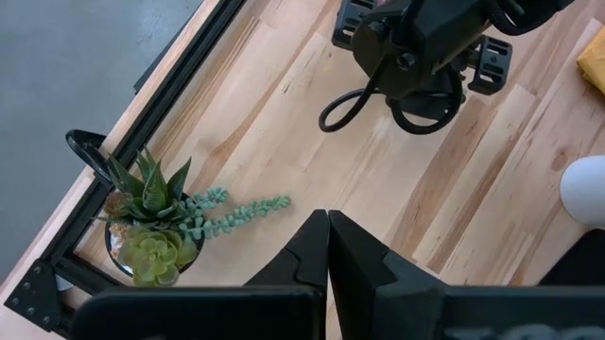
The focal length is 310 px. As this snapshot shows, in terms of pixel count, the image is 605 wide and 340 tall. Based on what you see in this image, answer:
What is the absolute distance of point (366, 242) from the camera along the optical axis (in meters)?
0.079

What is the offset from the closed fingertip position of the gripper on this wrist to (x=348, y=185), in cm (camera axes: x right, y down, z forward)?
(4.6, -0.2, 28.1)

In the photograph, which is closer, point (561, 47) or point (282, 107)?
point (282, 107)

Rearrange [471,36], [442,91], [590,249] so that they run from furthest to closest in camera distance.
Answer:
1. [590,249]
2. [442,91]
3. [471,36]

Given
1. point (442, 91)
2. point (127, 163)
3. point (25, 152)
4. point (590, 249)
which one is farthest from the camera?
point (25, 152)

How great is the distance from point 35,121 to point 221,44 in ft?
4.270

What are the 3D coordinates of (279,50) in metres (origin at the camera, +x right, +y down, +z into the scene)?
(-0.032, -0.156, 0.390)

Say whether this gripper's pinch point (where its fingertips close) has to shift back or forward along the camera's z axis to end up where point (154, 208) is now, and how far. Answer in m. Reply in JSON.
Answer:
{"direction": "forward", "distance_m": 0.179}

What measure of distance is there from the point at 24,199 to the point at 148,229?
1.334 meters

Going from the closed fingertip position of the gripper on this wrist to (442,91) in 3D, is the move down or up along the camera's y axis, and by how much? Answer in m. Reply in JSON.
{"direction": "up", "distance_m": 0.094}

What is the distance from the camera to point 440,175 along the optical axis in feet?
1.317

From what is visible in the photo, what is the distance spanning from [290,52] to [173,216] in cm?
24.4

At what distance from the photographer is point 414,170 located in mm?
399

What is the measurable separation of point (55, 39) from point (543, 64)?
64.66 inches

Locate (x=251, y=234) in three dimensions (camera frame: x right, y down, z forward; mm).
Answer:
(-65, 77, 379)

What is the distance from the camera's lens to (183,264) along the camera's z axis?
0.320m

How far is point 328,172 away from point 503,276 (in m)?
0.273

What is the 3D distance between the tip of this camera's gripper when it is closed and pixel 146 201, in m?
0.234

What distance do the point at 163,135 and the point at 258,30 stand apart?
179 mm

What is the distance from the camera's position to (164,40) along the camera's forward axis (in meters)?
1.282

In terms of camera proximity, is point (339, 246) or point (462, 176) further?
point (462, 176)

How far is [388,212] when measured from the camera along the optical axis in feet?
1.292

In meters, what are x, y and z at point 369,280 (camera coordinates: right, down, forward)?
(0.013, 0.022, 0.061)

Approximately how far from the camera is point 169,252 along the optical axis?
0.308 m

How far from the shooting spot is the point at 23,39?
1.241 meters

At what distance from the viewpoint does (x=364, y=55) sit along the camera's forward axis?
9.62 inches
